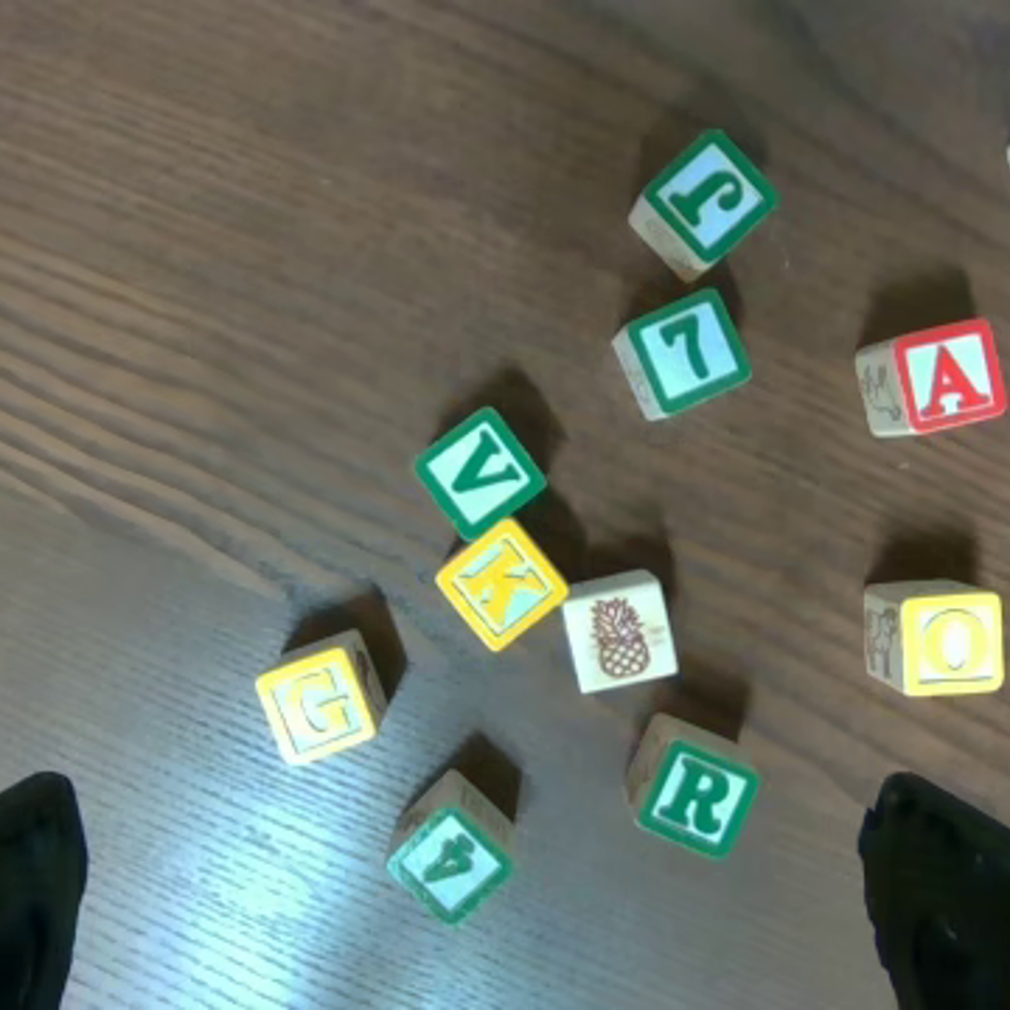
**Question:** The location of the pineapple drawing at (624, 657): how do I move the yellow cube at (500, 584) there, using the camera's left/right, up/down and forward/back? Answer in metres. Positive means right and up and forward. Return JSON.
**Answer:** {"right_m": 0.037, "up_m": -0.022, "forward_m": 0.000}

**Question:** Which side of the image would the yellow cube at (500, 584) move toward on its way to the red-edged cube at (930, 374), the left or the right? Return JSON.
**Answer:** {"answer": "right"}

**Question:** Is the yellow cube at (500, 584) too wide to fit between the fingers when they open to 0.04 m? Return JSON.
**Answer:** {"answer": false}

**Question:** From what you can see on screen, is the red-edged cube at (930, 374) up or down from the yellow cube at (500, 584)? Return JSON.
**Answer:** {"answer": "up"}

